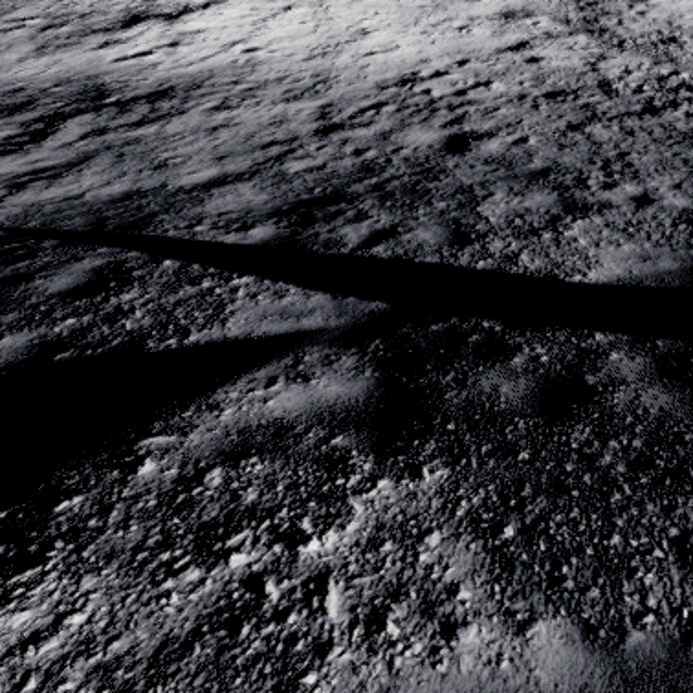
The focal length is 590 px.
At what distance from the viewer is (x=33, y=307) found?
6032 mm

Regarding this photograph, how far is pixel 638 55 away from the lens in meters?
19.7

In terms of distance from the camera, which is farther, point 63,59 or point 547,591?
point 63,59

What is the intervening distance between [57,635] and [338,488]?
126cm

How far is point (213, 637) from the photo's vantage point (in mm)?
2204

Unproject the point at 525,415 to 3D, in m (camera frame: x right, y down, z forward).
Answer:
(1.15, 0.44, 3.65)

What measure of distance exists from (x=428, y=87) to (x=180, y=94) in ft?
22.0

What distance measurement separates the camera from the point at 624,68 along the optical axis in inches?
707

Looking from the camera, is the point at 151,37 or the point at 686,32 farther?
the point at 686,32

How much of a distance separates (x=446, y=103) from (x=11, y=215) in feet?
33.4

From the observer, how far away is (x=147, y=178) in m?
11.0

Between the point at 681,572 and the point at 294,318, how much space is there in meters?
3.94

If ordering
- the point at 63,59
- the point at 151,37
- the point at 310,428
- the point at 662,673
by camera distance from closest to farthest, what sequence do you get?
the point at 662,673
the point at 310,428
the point at 63,59
the point at 151,37

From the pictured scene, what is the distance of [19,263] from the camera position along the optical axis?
7338 mm

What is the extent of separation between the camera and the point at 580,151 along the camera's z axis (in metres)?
10.9

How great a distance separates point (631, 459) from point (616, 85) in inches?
667

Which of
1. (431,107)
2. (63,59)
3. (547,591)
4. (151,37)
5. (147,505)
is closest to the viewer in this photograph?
(547,591)

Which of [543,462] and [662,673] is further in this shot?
[543,462]

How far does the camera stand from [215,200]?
938cm

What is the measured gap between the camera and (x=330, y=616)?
228 centimetres

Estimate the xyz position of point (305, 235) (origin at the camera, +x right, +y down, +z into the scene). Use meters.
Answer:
(-0.51, -1.47, 7.74)

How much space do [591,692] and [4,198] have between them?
11.3 m

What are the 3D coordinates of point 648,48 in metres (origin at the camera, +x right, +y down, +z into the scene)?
(11.78, -11.68, 20.83)
